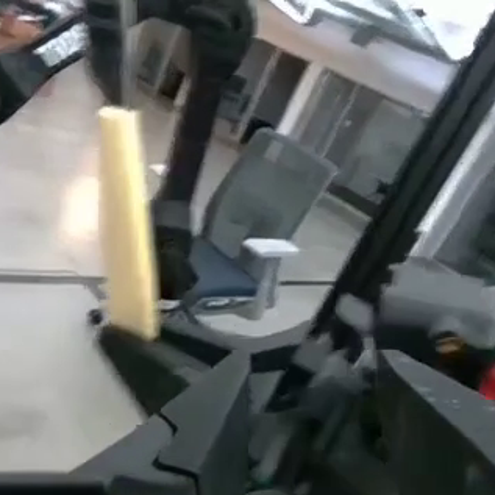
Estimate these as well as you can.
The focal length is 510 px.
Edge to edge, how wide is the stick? Just about 18 millimeters.
